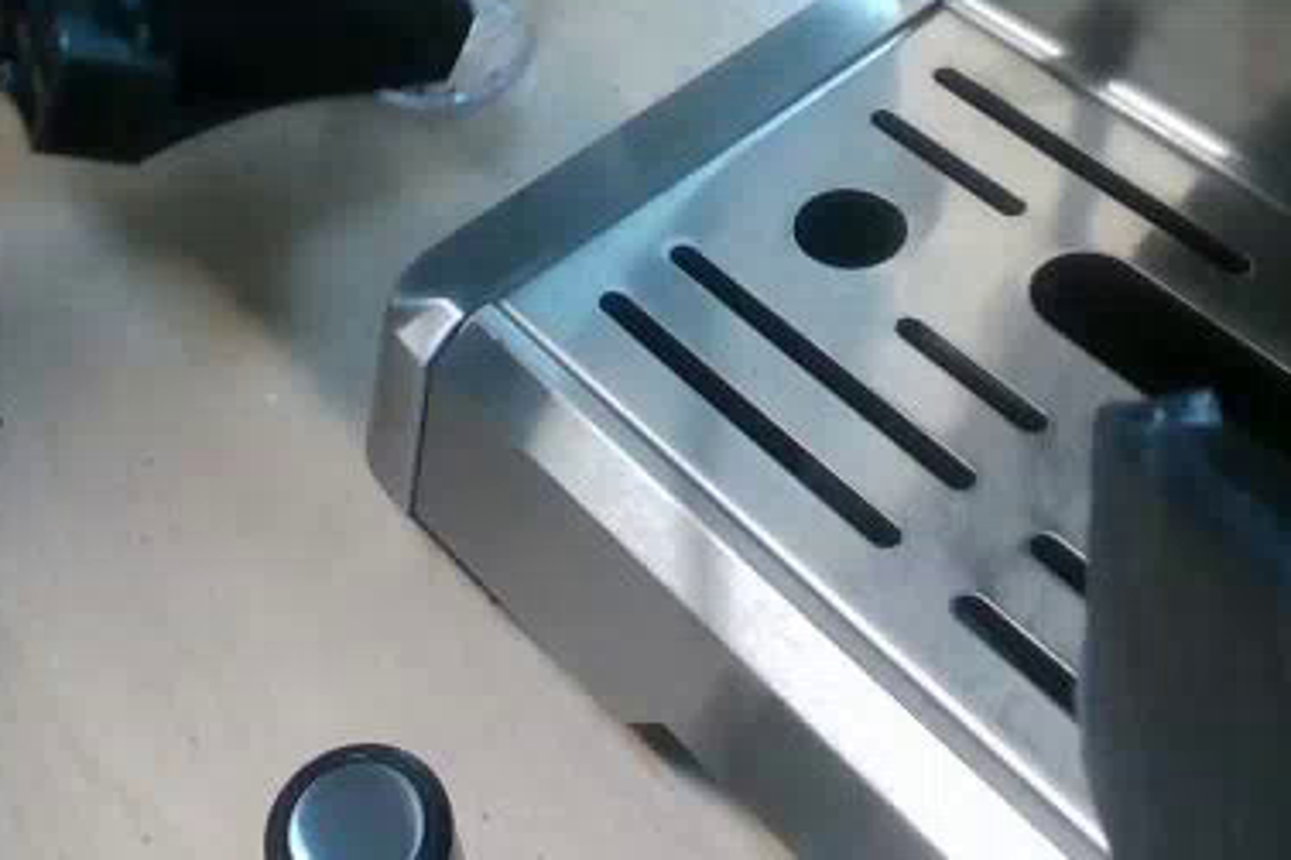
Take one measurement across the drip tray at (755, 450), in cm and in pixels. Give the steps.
Actual size ≈ 13.0 cm
Edges: (702, 763), (1261, 203)
Size in the image = √((1261 - 702)² + (763 - 203)²) = 791 px
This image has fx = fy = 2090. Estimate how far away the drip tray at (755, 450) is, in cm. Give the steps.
Depth = focal length · actual size / size in the image = 2090 · 13.0 / 791 = 34.3 cm
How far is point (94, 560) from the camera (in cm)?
39.3
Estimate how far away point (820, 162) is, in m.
0.368
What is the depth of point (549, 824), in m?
0.345
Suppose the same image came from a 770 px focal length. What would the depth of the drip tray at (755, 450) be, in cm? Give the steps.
Depth = focal length · actual size / size in the image = 770 · 13.0 / 791 = 12.7 cm
